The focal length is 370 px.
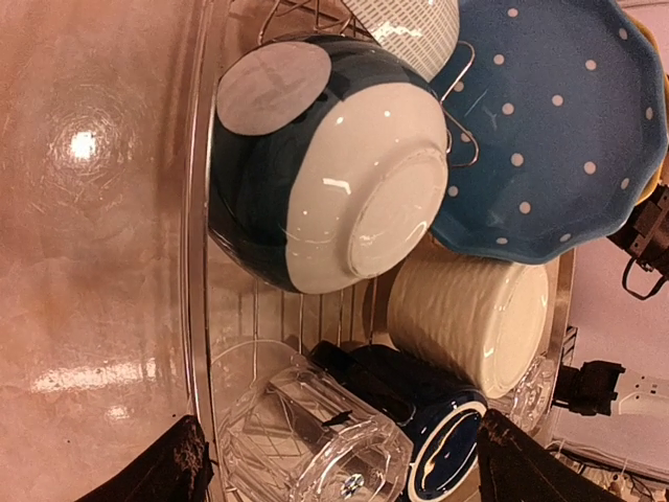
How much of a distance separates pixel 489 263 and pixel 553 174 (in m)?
0.063

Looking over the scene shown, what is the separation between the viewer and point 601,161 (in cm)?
16.0

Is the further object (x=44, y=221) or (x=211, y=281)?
(x=211, y=281)

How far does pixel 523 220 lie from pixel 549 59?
3.96 inches

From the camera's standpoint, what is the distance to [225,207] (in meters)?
0.119

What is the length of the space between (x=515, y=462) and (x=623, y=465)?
85.7cm

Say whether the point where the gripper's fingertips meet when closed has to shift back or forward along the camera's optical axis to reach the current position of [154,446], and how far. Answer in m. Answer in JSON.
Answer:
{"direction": "back", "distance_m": 0.021}

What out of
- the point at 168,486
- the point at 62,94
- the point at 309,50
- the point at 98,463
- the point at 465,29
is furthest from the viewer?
the point at 465,29

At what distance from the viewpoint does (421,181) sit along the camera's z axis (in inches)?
5.06

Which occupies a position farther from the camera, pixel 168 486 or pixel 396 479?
pixel 396 479

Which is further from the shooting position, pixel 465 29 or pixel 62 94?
pixel 465 29

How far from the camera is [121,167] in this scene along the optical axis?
166 mm

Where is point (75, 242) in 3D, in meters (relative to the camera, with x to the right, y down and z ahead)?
(-0.131, -0.005, 0.155)

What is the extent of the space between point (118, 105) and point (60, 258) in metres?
0.085

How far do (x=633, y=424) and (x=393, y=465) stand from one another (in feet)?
2.489

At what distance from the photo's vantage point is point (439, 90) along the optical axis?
20.7 centimetres

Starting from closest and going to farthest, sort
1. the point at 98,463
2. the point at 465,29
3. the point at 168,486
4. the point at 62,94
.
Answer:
the point at 168,486
the point at 62,94
the point at 98,463
the point at 465,29

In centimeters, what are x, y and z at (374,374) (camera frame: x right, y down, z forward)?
(2.2, 6.9, 19.9)

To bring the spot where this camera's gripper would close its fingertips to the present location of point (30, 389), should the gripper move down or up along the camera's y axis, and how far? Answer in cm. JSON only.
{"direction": "down", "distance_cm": 2.3}

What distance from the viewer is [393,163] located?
11.5 cm

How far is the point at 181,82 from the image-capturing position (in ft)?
0.587

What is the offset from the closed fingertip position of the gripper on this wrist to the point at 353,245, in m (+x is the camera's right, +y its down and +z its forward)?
(0.005, -0.053, 0.028)

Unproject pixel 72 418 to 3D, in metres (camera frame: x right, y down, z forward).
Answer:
(-0.147, 0.093, 0.155)

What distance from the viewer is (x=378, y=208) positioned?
4.76 inches

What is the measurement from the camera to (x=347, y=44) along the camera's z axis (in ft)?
0.373

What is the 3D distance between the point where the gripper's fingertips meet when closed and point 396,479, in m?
0.082

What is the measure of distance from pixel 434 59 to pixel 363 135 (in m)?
0.082
